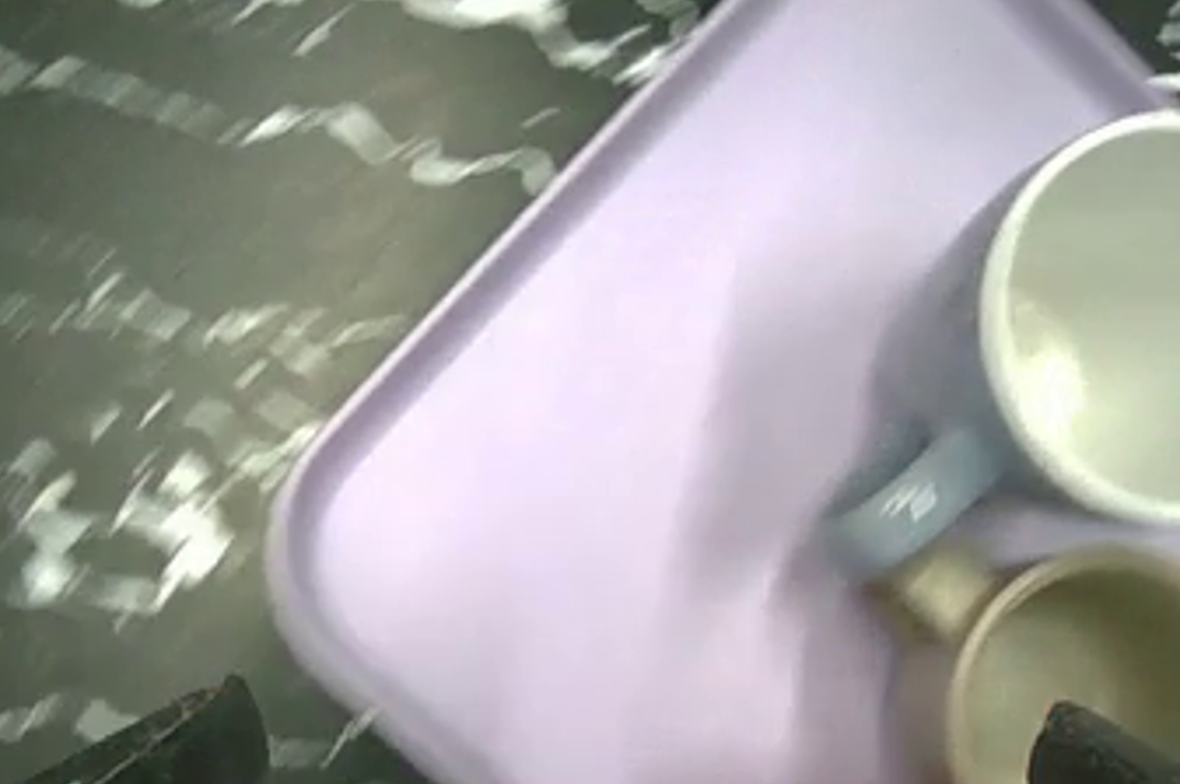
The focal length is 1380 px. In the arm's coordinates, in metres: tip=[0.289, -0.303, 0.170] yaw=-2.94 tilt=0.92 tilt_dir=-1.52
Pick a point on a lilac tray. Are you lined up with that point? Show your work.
Lilac tray: pixel (544, 554)
Spot straight below the gripper: (515, 673)
Gap right in the picture ≈ 0.006 m
Gap up in the picture ≈ 0.026 m
Picture right, in the arm's axes = (cos(yaw), sin(yaw)) = (cos(-2.94), sin(-2.94)) = (-0.980, -0.200)
Picture up, in the arm's axes = (-sin(yaw), cos(yaw)) = (0.200, -0.980)
Move = gap right × picture right + gap up × picture up = 0.006 × (-0.980, -0.200) + 0.026 × (0.200, -0.980) = (-0.001, -0.027) m
Target = tip + move = (0.289, -0.303) + (-0.001, -0.027) = (0.288, -0.330) m
Distance to move = √((-0.001)² + (-0.027)²) = 0.027 m
Lined up (within 0.02 m)? 0.027 ≥ 0.02, so no
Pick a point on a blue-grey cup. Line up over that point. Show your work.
Blue-grey cup: pixel (1136, 341)
Spot straight below the gripper: (515, 673)
Gap right in the picture ≈ 0.126 m
Gap up in the picture ≈ 0.071 m
Picture right, in the arm's axes = (cos(yaw), sin(yaw)) = (cos(-2.94), sin(-2.94)) = (-0.980, -0.200)
Picture up, in the arm's axes = (-sin(yaw), cos(yaw)) = (0.200, -0.980)
Move = gap right × picture right + gap up × picture up = 0.126 × (-0.980, -0.200) + 0.071 × (0.200, -0.980) = (-0.109, -0.095) m
Target = tip + move = (0.289, -0.303) + (-0.109, -0.095) = (0.180, -0.398) m
Distance to move = √((-0.109)² + (-0.095)²) = 0.145 m
Already lined up (within 0.02 m)? 0.145 ≥ 0.02, so no
